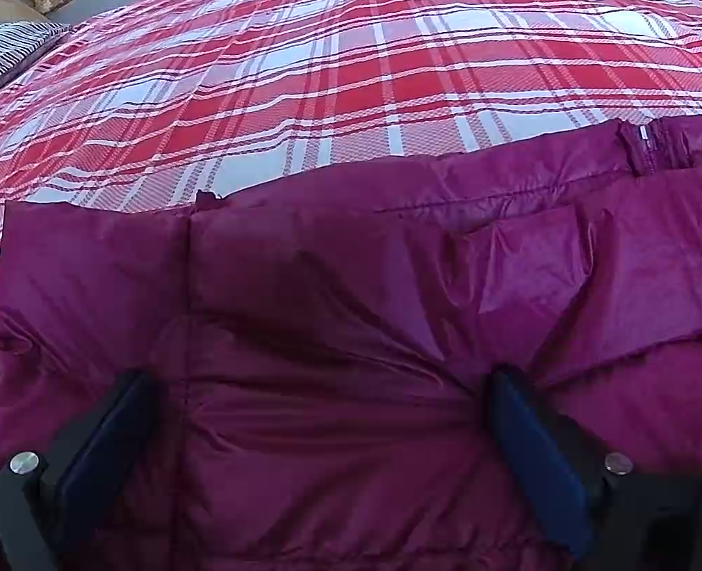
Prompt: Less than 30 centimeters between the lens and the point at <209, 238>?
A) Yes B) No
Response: A

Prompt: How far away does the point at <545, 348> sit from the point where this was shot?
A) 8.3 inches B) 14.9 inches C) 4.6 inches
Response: C

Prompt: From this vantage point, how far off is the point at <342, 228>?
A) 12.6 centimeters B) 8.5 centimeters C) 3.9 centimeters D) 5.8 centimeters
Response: A

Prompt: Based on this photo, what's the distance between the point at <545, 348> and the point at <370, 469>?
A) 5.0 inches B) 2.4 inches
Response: B

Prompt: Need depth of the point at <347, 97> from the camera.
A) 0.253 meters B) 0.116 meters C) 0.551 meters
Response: A

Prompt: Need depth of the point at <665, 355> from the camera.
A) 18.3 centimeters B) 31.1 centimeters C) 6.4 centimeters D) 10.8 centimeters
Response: D

